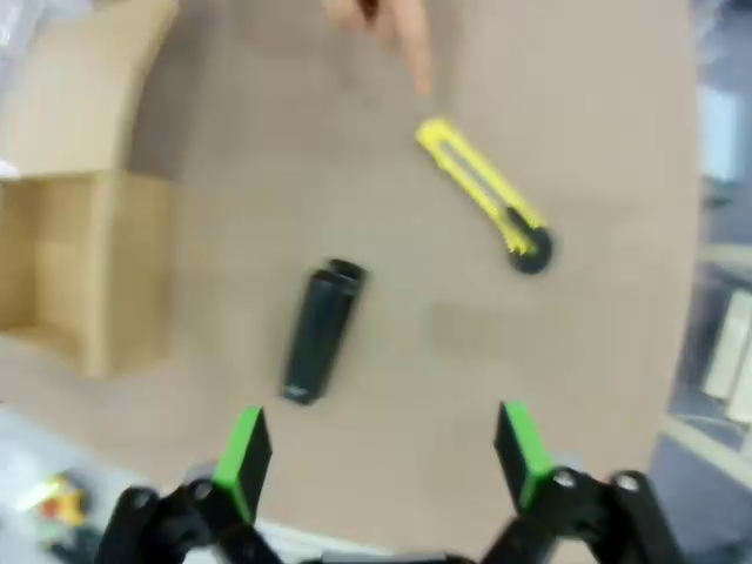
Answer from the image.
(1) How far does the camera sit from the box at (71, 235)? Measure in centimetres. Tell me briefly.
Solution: The estimated depth of the box at (71, 235) from the camera is 41.4 centimetres.
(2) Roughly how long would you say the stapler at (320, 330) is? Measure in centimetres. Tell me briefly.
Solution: The object referred to as the stapler at (320, 330) is roughly 12.3 centimetres long.
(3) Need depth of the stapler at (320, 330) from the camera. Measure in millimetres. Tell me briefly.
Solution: The distance from the camera to the stapler at (320, 330) is 311 millimetres.
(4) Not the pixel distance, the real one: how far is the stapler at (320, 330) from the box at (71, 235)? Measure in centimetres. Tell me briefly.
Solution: The 3D distance between the stapler at (320, 330) and the box at (71, 235) comes to 35.3 centimetres.
